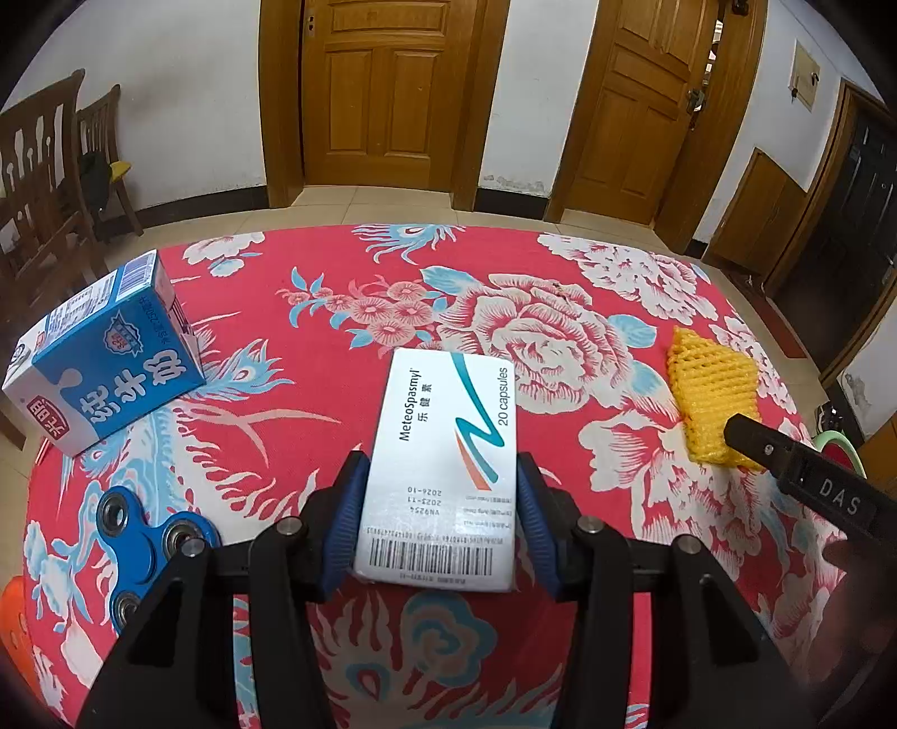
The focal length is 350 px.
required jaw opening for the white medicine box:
4.8 cm
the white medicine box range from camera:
11.4 cm
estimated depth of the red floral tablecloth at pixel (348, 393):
15.2 cm
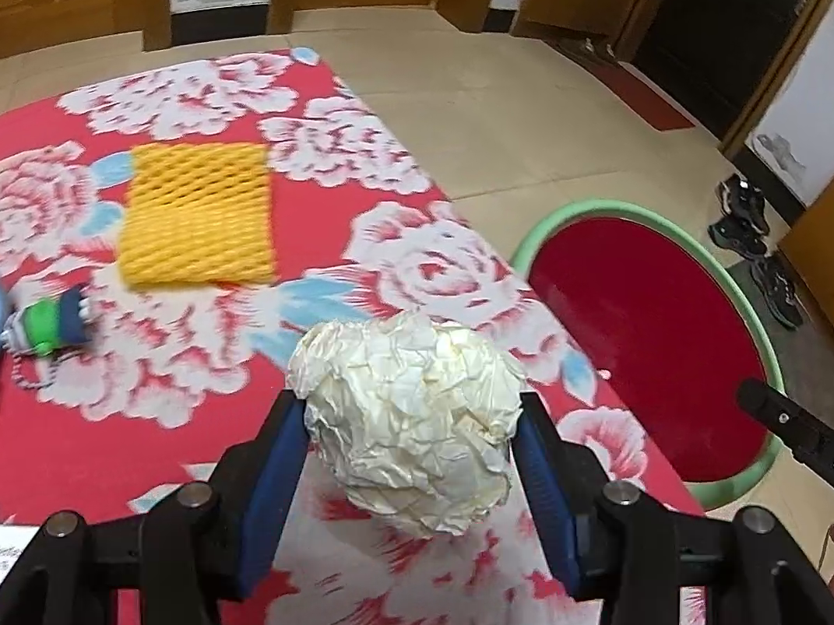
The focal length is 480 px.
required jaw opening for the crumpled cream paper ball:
4.8 cm
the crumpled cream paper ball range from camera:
9.8 cm
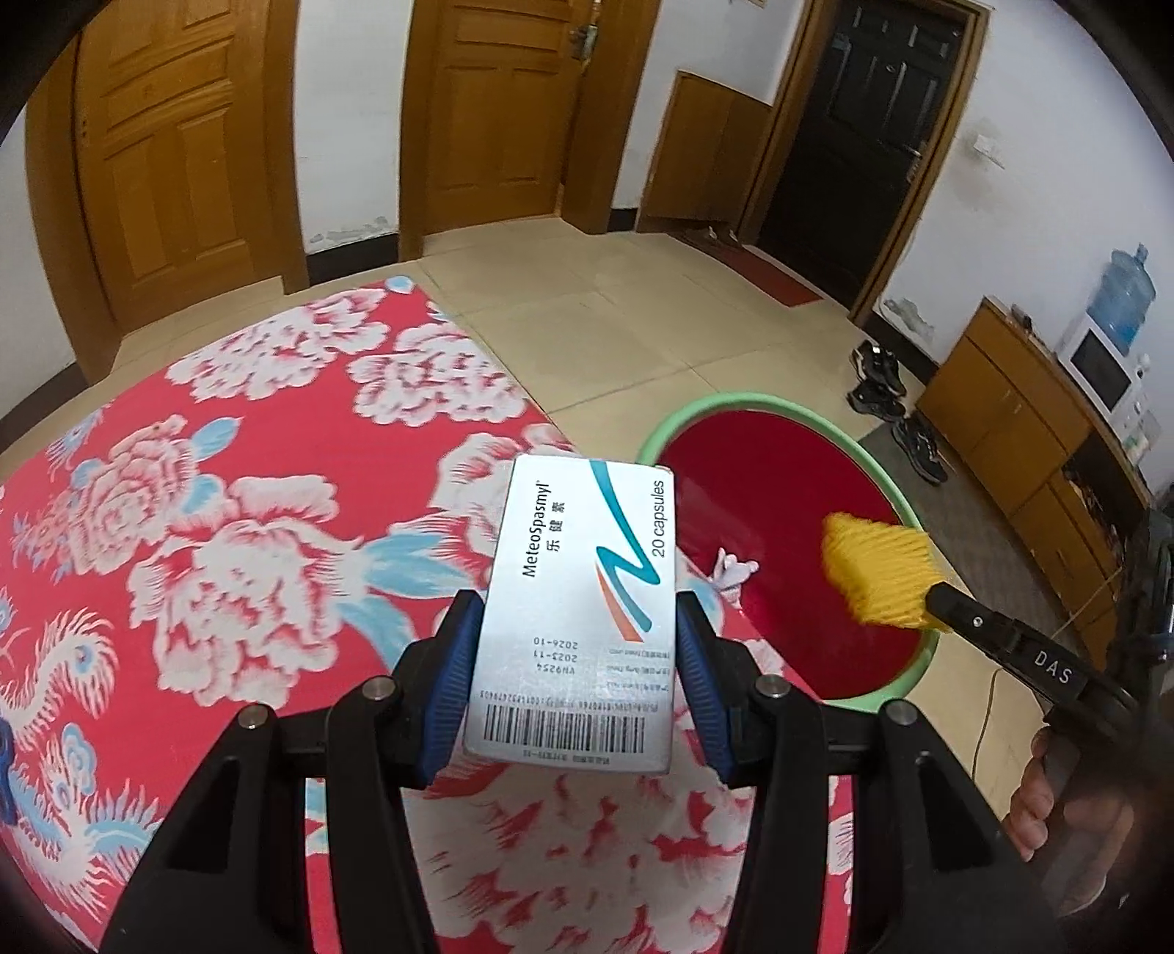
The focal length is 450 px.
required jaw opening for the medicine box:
4.8 cm
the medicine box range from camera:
11.0 cm
